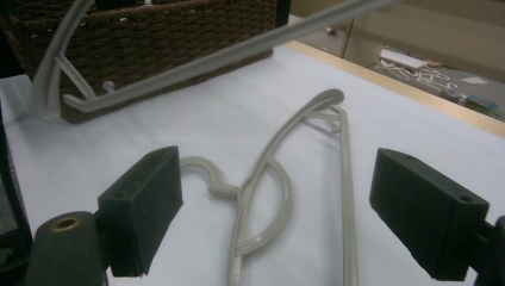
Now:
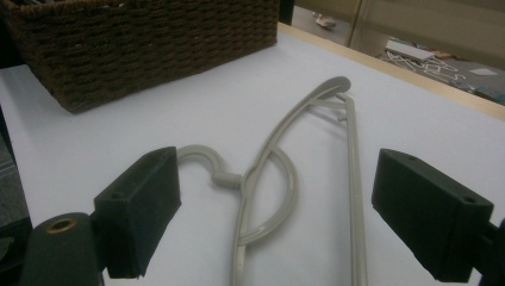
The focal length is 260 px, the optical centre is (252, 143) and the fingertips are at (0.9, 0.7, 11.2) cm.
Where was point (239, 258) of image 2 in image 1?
[235, 269]
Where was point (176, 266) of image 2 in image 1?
[175, 276]
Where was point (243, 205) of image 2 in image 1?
[240, 216]
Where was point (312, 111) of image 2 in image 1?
[307, 122]
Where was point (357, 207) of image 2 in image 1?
[350, 218]
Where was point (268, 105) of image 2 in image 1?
[264, 116]
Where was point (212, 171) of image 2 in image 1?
[210, 182]
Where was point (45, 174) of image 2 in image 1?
[44, 183]
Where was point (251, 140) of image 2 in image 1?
[248, 151]
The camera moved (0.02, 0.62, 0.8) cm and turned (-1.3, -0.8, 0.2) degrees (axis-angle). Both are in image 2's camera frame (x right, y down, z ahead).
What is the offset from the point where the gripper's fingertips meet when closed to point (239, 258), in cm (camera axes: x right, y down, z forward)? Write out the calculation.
Same point in image 1: (235, 269)
Lens distortion: small
Without the rotation = (235, 269) rotated by (1.3, 0.8, -0.2) degrees = (239, 262)
Disparity in y = 262 - 258 = 4 px, too small to triangulate
Depth ≈ 19.3 cm
Right of the camera = (x - centre x) * depth / focal length = (239 - 252) * 19.3 / 260 = -1.0 cm
Down from the camera = (y - centre y) * depth / focal length = (258 - 143) * 19.3 / 260 = 8.5 cm
Offset = (right, down, depth) - fingertips = (-1.0, 8.5, 19.3) - (0.9, 0.7, 11.2) = (-1.9, 7.8, 8.1) cm
Would the fingertips close on that exact spot? no
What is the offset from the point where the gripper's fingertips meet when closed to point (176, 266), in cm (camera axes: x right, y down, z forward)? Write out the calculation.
Same point in image 1: (175, 276)
Lens distortion: small
Without the rotation = (175, 276) rotated by (1.3, 0.8, -0.2) degrees = (180, 268)
Disparity in x = 180 - 176 = 4 px, too small to triangulate
Depth ≈ 19.2 cm
Right of the camera = (x - centre x) * depth / focal length = (176 - 252) * 19.2 / 260 = -5.6 cm
Down from the camera = (y - centre y) * depth / focal length = (266 - 143) * 19.2 / 260 = 9.1 cm
Offset = (right, down, depth) - fingertips = (-5.6, 9.1, 19.2) - (0.9, 0.7, 11.2) = (-6.5, 8.4, 8.0) cm
Would the fingertips close on that exact spot? no
